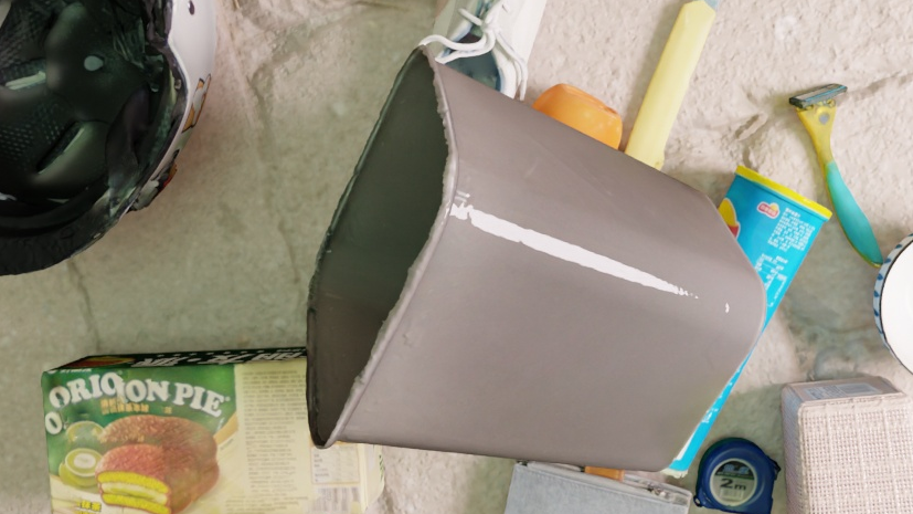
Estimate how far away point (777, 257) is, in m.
0.669
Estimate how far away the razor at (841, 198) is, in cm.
71.2
